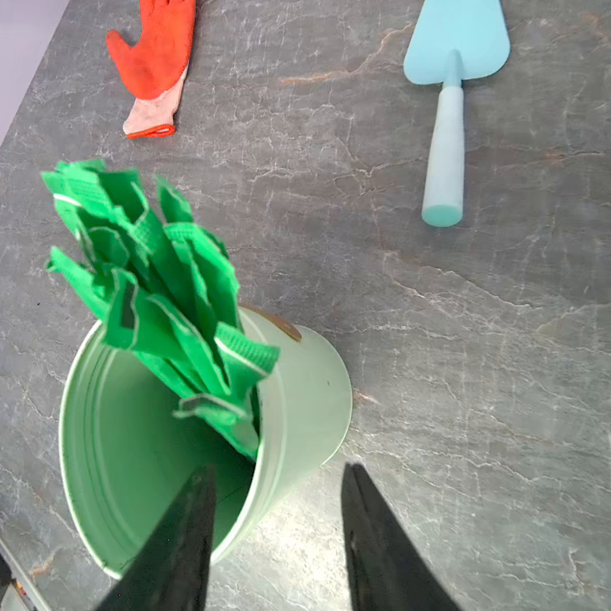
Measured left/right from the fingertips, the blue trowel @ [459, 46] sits 14.0cm to the right.
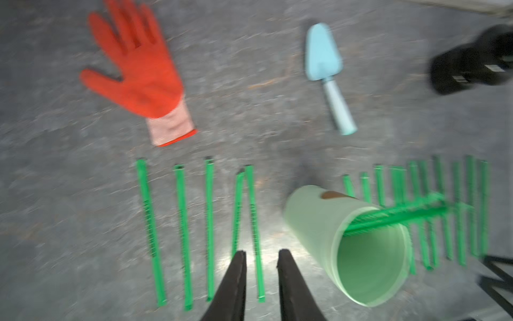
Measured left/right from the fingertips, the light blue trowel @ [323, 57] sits 12.7cm to the right.
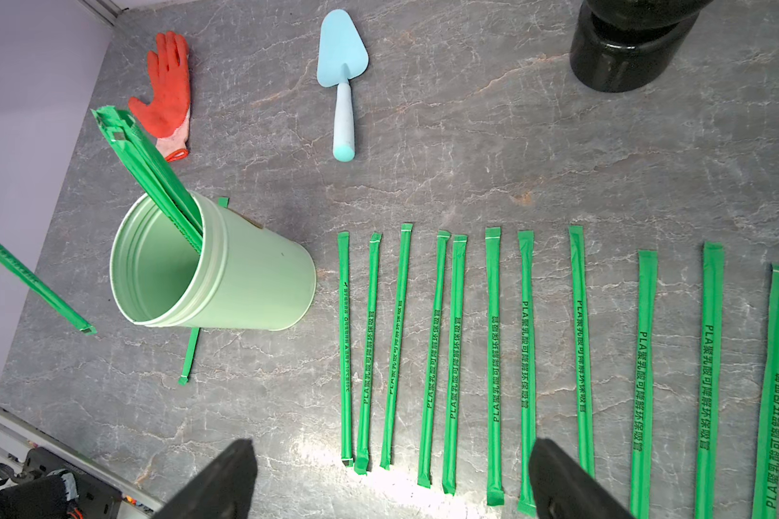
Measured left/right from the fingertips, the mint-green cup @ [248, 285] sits 13.0cm to the left.
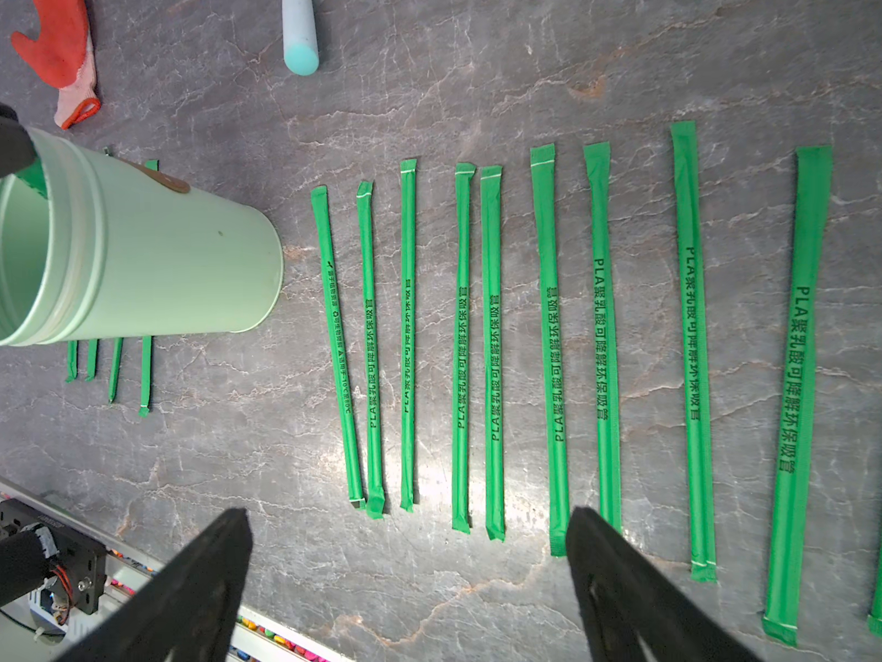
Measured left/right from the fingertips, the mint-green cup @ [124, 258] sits 15.1cm to the left.
